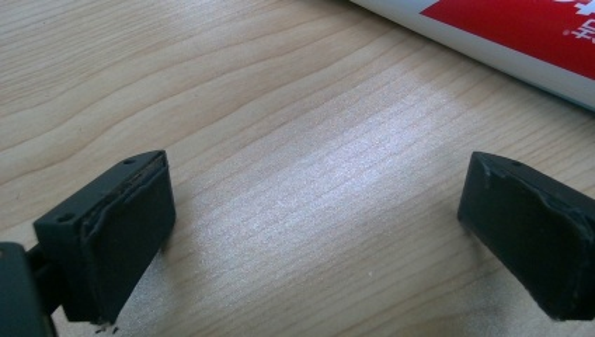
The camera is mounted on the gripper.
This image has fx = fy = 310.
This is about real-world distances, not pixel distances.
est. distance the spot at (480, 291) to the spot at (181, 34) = 6 inches
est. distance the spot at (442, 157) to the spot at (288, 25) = 3 inches
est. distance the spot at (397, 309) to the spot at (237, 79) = 4 inches
